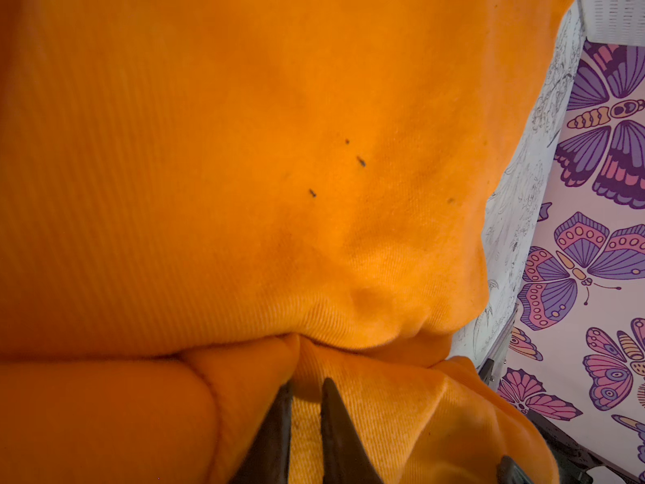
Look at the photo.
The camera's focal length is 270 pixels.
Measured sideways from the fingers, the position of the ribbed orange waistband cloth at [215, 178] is 1 in left.
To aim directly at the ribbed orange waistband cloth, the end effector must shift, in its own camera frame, up.
